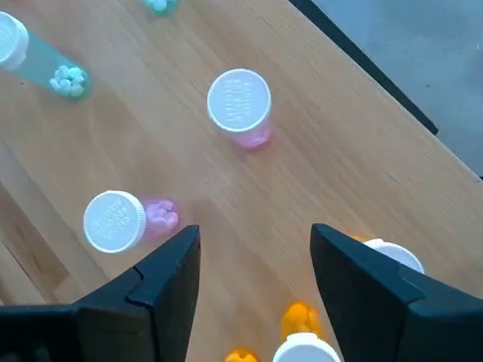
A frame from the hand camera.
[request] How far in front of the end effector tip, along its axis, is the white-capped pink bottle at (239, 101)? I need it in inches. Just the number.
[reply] 1.5
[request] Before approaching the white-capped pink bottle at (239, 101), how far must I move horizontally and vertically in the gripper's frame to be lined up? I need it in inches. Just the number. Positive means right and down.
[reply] [-0.3, -1.6]
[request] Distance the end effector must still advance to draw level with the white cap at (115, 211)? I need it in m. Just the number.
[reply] 0.029
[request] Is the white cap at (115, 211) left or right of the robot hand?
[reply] left
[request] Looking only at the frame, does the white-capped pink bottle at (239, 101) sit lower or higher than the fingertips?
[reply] Higher
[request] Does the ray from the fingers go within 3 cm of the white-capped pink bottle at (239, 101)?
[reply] No
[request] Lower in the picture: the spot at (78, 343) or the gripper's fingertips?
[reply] The spot at (78, 343)
